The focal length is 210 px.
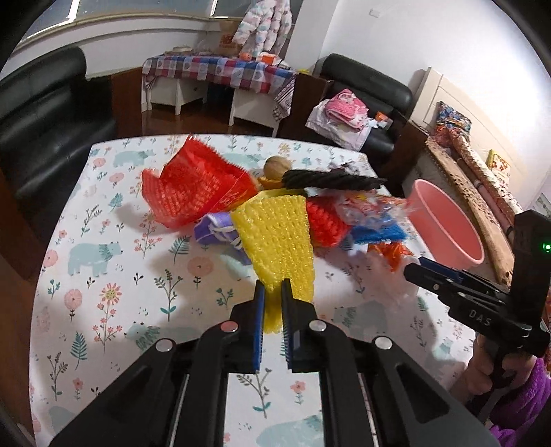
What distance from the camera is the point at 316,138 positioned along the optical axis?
4.163ft

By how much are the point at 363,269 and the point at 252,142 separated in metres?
0.255

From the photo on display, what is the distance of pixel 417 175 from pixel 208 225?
138.3 centimetres

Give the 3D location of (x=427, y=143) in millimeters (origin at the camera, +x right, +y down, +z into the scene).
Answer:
(1028, -605, 1046)

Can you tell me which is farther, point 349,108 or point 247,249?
point 349,108

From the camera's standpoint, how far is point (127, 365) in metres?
0.105

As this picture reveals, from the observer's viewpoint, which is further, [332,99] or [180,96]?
[180,96]

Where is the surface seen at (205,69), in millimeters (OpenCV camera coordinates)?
(-482, -1163, 1113)

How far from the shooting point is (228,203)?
0.184m

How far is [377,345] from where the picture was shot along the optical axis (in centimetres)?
6.1

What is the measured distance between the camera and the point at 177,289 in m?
0.159

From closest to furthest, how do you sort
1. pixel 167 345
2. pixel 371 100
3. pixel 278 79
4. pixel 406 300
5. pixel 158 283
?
pixel 167 345
pixel 158 283
pixel 406 300
pixel 278 79
pixel 371 100

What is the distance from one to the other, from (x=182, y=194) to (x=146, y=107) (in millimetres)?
2049

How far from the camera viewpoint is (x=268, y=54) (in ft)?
3.759

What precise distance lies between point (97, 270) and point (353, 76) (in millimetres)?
1886

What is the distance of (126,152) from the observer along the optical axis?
0.247 m

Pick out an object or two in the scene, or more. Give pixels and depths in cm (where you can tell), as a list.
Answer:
- soft yellow foam fruit net [275,241]
- floral bear-print tablecloth [103,261]: 14.9 cm
- clear crinkled wrapper [375,206]

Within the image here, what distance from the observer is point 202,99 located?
1716mm
